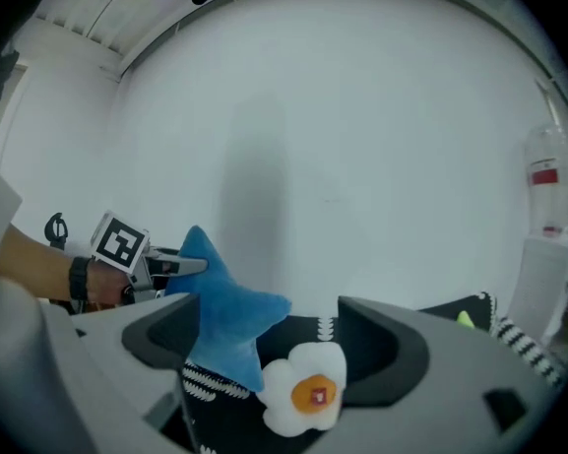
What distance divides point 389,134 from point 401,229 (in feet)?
0.969

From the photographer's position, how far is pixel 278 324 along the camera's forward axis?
1.443 feet

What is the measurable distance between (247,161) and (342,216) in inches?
13.91

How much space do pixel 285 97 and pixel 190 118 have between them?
17.13 inches

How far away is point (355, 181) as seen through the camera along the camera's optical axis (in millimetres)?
413

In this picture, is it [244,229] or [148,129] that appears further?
[148,129]

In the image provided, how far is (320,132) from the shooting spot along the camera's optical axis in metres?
0.420

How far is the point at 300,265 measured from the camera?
459 mm

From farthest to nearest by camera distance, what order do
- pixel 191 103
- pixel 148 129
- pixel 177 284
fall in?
pixel 148 129 > pixel 191 103 > pixel 177 284

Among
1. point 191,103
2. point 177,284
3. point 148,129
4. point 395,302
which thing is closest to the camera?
point 177,284

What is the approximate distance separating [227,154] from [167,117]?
49.6cm

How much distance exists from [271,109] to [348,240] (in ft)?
1.664

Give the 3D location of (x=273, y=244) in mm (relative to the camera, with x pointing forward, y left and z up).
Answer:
(474, 34, -57)

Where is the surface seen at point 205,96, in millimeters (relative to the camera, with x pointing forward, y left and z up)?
(484, 340, 595)

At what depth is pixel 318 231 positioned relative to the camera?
1.457 ft

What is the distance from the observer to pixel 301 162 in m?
0.440

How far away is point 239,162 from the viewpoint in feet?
1.569

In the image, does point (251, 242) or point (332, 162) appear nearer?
point (332, 162)

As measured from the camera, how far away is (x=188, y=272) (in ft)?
0.723

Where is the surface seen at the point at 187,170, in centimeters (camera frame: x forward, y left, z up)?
(52.2, 39.6, 23.5)

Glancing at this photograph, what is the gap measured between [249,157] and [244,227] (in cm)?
24.4

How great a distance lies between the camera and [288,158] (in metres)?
0.446
